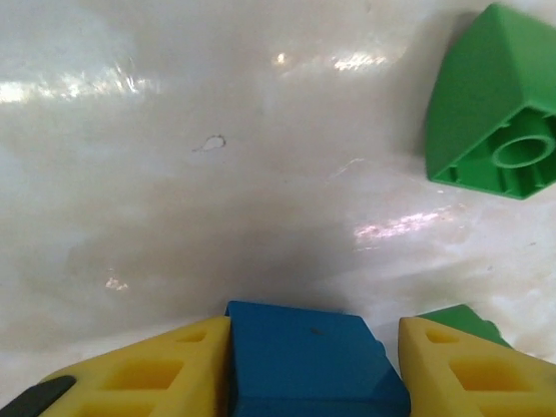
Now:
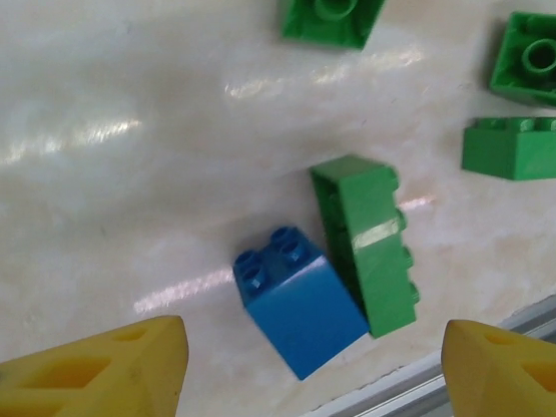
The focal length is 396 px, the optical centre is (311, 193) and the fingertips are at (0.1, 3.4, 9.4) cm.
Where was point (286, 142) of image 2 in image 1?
[394, 288]
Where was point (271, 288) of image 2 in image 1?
out of view
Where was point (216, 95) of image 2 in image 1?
[325, 230]
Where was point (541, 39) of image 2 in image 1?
out of view
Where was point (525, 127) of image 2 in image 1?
out of view
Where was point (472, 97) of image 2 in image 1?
out of view
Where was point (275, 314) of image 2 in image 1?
out of view
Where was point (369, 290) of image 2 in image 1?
out of view
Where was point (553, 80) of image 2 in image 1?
out of view
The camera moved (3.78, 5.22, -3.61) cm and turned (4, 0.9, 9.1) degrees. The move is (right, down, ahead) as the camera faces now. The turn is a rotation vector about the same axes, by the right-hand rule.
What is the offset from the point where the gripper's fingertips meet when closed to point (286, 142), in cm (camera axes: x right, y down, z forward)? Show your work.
Match in image 1: (394, 288)
Lens distortion: small
Corrected for the turn = (394, 288) rotated by (-4, -0.9, -9.1) degrees = (405, 303)
Parallax in y = 303 − 142 = 161 px
Pixels from centre = 303 − 193 = 110 px
Depth = (focal length × move down − pixels from centre × move ahead) / parallax = (396 × 5.22 − 110 × (-3.61)) / 161 = (2067.12 − (-397.1)) / 161 = 2464.22 / 161 = 15.3 cm
Right of the camera = (x − centre x) × depth / focal length = (286 − 311) × 15.3 / 396 = -1.0 cm
Down from the camera = (y − centre y) × depth / focal length = (142 − 193) × 15.3 / 396 = -2.0 cm
Offset = (right, down, depth) − fingertips = (-1.0, -2.0, 15.3) − (0.1, 3.4, 9.4) = (-1.1, -5.4, 5.9) cm
Between the fingers? no
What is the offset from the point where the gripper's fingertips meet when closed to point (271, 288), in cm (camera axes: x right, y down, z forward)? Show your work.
Match in image 1: out of view, so can't triangulate
Depth ≈ 13.0 cm
Right of the camera = (x − centre x) × depth / focal length = (271 − 311) × 13.0 / 396 = -1.3 cm
Down from the camera = (y − centre y) × depth / focal length = (288 − 193) × 13.0 / 396 = 3.1 cm
Offset = (right, down, depth) − fingertips = (-1.3, 3.1, 13.0) − (0.1, 3.4, 9.4) = (-1.4, -0.3, 3.6) cm
Between the fingers? no
